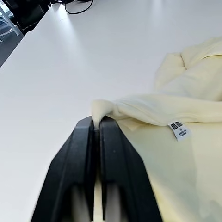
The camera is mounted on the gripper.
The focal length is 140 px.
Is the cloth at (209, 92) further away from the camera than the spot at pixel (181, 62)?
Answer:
No
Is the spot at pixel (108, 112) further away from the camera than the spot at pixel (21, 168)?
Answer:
No
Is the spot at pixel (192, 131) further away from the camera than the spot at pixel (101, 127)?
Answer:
Yes
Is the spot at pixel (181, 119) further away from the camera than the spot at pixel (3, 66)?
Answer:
No
